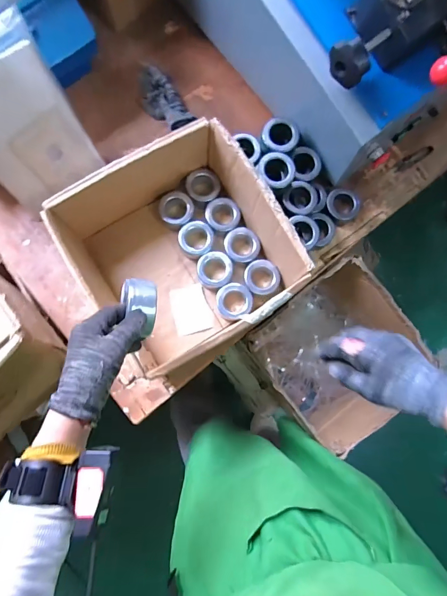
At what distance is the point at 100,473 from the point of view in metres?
0.317

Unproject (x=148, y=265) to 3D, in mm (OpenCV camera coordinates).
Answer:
(-152, -66, 710)

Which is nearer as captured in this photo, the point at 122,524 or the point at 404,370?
the point at 404,370

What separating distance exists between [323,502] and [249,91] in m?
0.792

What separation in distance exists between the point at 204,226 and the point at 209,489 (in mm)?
462

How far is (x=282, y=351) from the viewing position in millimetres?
987

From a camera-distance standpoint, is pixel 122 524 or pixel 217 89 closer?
pixel 217 89

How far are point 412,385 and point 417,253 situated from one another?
1297 mm

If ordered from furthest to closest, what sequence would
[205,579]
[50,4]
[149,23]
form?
1. [149,23]
2. [50,4]
3. [205,579]

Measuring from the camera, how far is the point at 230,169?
2.040 ft

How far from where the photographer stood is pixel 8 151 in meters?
0.594

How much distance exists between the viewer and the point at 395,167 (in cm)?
74.6

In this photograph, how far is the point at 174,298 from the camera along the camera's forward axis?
69.4 cm

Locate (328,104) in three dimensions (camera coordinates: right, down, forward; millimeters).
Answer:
(177, -326, 591)

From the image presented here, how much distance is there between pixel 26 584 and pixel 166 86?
807mm

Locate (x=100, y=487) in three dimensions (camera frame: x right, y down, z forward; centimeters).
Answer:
(-10.9, 16.9, 31.3)

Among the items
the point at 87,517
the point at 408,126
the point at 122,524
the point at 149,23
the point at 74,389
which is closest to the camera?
the point at 87,517

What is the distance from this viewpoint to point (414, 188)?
2.479 feet

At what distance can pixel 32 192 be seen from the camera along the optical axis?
675mm

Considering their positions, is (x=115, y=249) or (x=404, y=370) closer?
(x=404, y=370)

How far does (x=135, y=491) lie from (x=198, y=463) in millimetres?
611

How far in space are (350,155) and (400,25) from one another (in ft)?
0.600

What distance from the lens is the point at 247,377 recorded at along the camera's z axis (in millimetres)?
1018
